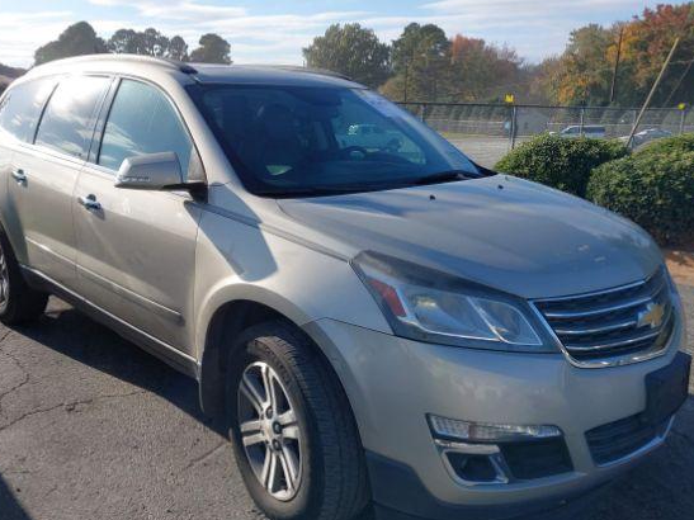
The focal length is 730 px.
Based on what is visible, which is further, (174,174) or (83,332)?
(83,332)

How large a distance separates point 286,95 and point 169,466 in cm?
200

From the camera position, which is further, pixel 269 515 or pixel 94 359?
pixel 94 359

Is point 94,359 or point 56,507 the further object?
point 94,359

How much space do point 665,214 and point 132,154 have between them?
5.60m

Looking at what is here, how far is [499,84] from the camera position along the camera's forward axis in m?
78.0

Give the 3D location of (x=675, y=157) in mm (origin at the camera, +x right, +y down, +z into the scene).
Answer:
(3505, -1090, 7746)

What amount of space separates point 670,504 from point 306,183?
2.15m

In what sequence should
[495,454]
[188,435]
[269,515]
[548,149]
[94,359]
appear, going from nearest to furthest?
[495,454] → [269,515] → [188,435] → [94,359] → [548,149]

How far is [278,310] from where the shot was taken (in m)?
2.76

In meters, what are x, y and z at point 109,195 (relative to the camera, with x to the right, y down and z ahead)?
(-1.24, -0.34, 3.81)

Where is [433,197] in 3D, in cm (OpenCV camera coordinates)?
(39, -28, 329)

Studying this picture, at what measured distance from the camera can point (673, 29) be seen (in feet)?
202

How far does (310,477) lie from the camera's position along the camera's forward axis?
2667mm

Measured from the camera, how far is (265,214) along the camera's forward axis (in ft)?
9.80

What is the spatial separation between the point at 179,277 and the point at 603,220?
6.35 feet

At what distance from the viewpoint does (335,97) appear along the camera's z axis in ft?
13.7

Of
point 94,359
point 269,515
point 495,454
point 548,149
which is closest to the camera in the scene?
point 495,454

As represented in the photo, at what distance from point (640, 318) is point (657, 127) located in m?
26.3

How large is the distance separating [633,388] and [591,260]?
19.1 inches

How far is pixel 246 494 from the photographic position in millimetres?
3290

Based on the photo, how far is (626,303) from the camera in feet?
8.84

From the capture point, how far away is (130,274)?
3732 mm
